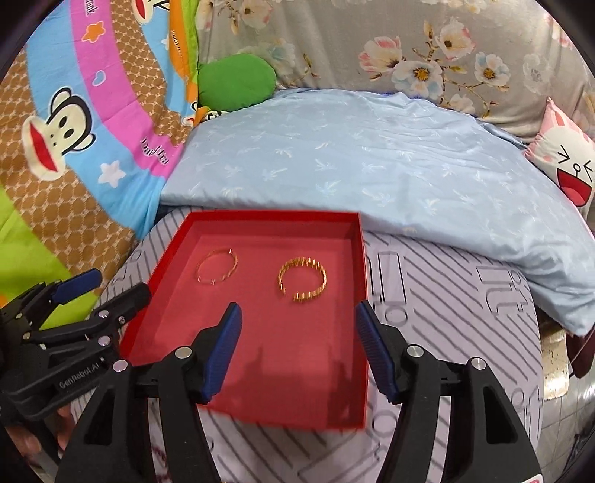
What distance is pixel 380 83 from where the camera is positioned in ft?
2.392

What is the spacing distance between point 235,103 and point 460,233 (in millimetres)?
860

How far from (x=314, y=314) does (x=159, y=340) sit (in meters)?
0.190

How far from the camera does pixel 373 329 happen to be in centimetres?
8.8

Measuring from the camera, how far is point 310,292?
0.253 meters

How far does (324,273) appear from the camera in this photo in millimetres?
269

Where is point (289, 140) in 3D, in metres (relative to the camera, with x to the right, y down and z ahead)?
(-0.021, -0.244, 0.475)

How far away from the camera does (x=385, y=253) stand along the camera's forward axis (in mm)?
290

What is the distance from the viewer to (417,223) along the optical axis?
28.2cm

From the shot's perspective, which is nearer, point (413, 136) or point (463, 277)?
point (463, 277)

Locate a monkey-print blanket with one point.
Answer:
[74, 149]

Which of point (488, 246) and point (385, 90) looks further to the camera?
point (385, 90)

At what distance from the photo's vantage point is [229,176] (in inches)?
15.18

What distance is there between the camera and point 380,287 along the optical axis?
257mm

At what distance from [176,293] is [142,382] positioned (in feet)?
0.789

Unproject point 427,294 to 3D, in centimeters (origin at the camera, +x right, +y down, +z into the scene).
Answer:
(15.4, 5.4, 24.3)

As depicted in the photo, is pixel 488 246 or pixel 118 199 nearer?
pixel 488 246

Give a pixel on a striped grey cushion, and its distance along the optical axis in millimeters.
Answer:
[446, 297], 236 millimeters

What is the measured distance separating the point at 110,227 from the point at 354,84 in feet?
3.261
